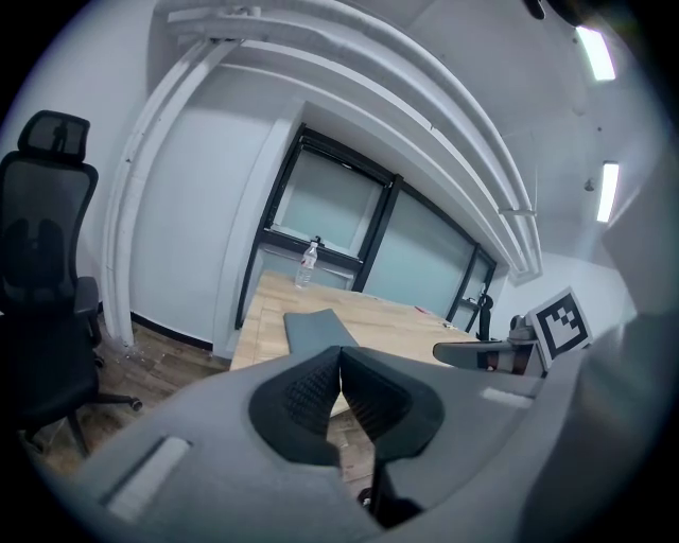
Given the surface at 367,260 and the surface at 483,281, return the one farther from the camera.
the surface at 483,281

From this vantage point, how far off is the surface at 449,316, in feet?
~6.9 ft

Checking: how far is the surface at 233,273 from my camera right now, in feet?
~2.8 ft

